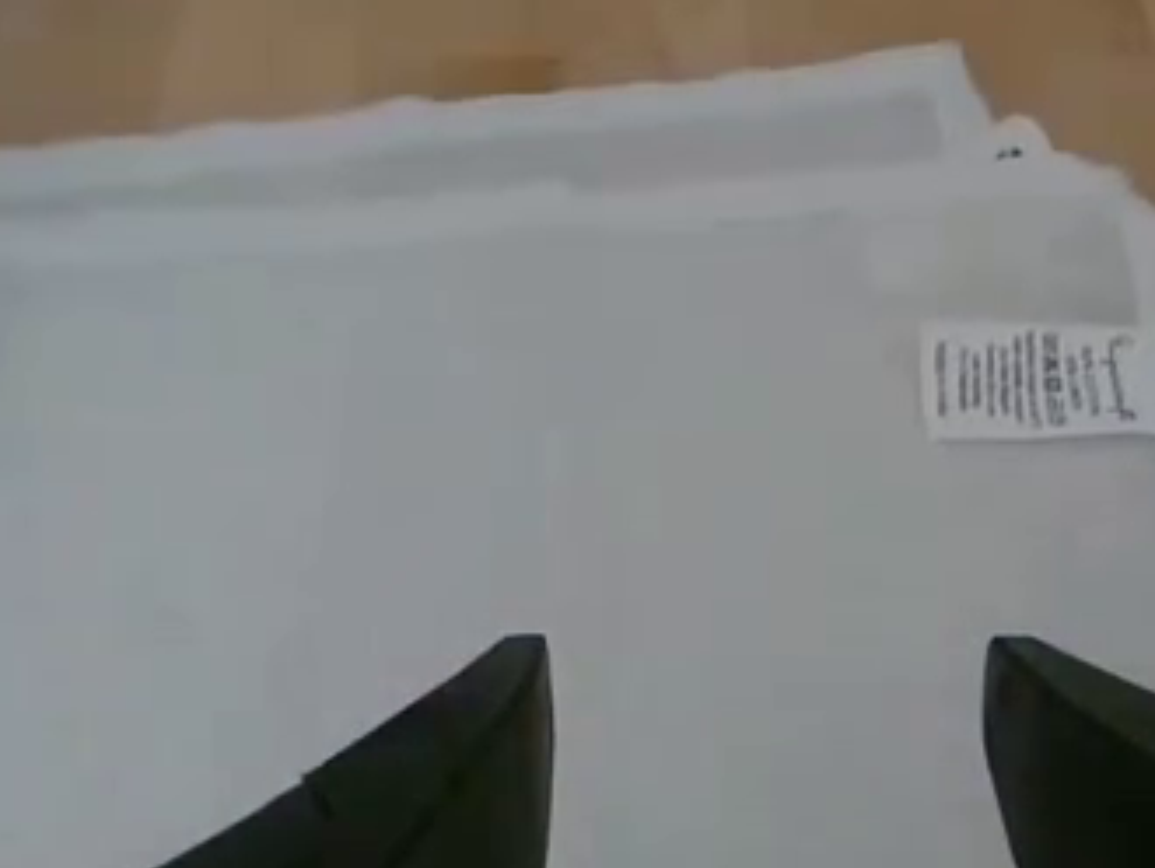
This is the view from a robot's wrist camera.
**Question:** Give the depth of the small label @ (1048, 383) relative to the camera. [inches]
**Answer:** About 8.8 inches

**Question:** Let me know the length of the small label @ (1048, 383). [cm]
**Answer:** About 4.1 centimetres

